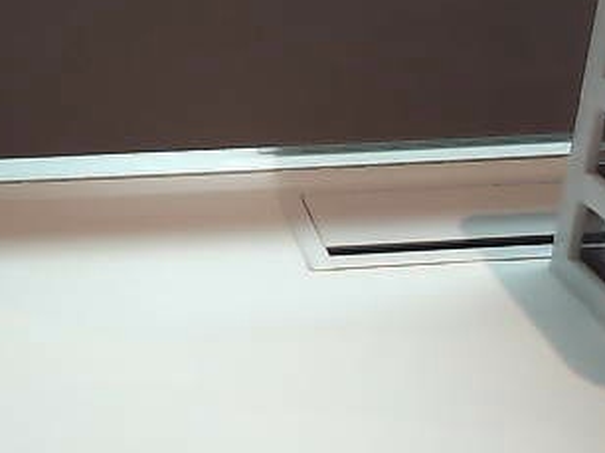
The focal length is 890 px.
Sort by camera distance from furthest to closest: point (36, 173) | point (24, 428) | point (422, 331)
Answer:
point (36, 173) > point (422, 331) > point (24, 428)

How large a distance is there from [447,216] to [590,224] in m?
0.12

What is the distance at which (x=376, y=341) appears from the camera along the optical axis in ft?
1.47

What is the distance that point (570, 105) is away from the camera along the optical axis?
64.3 cm

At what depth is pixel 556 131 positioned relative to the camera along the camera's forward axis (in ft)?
2.14

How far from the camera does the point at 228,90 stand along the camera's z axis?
58.8 cm

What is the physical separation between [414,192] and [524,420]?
0.25 metres

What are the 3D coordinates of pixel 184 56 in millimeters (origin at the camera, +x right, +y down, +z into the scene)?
(-75, -109, 570)

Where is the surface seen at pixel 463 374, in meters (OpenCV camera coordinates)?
(0.074, 0.068, 0.423)

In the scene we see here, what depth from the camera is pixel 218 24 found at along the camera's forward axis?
564 mm

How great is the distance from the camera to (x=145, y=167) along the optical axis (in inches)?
25.11

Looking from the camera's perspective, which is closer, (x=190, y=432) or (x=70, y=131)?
(x=190, y=432)

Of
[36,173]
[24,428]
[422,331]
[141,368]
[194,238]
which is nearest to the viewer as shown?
[24,428]

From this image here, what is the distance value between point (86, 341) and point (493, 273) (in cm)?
22.9

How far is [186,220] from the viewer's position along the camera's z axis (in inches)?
22.28

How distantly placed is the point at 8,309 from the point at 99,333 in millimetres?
57

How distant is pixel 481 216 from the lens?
58.6 cm

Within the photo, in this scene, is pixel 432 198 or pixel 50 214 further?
pixel 432 198

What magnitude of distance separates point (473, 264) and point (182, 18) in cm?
23.0

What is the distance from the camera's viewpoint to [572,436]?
386 mm

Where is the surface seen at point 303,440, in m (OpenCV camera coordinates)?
(0.000, 0.089, 0.374)

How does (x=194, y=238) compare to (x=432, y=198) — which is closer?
(x=194, y=238)

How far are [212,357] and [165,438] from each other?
2.53 inches
